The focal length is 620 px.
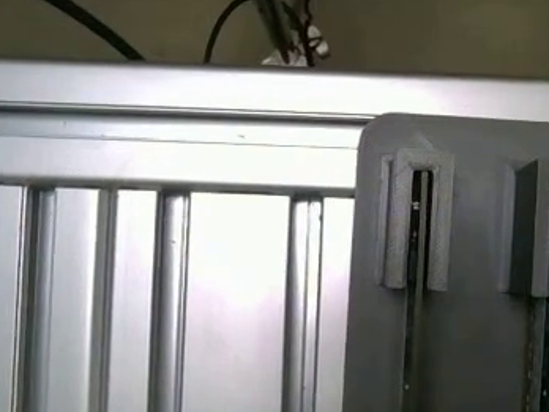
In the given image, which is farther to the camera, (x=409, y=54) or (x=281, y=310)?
(x=409, y=54)

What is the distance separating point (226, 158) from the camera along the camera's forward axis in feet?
0.63

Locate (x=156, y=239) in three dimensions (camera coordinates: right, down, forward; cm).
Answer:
(-3.5, 1.0, 19.3)

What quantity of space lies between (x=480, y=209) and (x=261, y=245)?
2.58 inches

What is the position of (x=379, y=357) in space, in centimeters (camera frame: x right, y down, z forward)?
(2.9, 4.2, 16.9)

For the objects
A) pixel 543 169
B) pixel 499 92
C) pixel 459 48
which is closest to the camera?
pixel 543 169

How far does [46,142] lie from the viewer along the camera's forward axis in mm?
197

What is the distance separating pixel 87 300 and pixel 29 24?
1062 millimetres

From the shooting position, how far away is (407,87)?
184mm

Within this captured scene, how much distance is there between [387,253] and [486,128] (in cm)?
4.9

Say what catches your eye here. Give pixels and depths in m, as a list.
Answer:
- grey holder (483, 179): 0.171 m
- ribbed metal bench (89, 368): 0.191 m
- ram (412, 337): 0.160 m

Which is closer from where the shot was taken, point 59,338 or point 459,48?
point 59,338

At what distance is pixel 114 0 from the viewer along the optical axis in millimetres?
1124

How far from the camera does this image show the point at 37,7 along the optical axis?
44.82 inches

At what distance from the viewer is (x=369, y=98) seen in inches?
7.30

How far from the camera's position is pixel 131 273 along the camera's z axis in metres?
0.19

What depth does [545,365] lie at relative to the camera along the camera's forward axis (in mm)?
151

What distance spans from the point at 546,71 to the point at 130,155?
0.99m
